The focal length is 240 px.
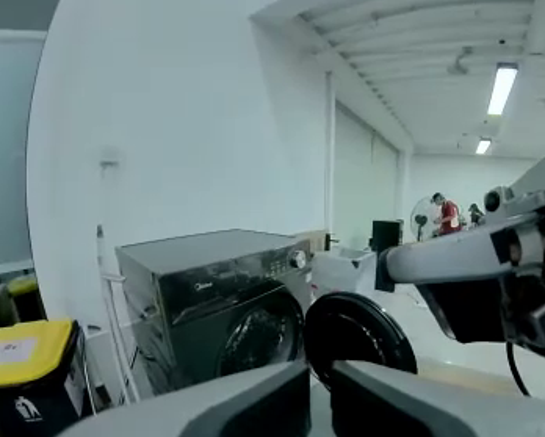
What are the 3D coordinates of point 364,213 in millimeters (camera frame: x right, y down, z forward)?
(1444, -94, 3568)

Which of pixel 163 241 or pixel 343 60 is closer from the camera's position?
pixel 163 241

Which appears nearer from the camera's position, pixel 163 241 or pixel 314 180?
pixel 163 241

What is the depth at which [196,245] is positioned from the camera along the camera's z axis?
852 mm

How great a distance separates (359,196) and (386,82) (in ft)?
5.36

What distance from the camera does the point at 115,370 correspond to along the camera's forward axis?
844 mm

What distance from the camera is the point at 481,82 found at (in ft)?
6.43

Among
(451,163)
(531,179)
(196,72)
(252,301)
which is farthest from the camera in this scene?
(451,163)

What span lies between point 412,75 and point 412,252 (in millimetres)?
3232

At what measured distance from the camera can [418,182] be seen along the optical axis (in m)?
4.85

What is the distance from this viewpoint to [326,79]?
2292 millimetres

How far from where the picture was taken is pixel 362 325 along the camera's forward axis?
0.64 meters

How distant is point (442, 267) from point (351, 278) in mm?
1881

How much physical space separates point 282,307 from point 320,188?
5.618 ft

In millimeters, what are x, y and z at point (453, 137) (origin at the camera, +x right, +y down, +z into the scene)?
(3696, -1846, 4008)

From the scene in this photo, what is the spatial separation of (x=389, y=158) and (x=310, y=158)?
3.01m

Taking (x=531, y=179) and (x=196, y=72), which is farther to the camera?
(x=196, y=72)

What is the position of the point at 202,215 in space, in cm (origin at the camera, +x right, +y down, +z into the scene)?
(-41.6, -2.2, 142.3)

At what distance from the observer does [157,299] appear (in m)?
0.53

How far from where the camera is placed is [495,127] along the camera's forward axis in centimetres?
294.8

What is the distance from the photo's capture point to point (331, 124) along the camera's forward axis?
2.36 m

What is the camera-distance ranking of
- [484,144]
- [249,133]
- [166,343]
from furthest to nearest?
[484,144] → [249,133] → [166,343]

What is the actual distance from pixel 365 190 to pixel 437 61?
2072 millimetres
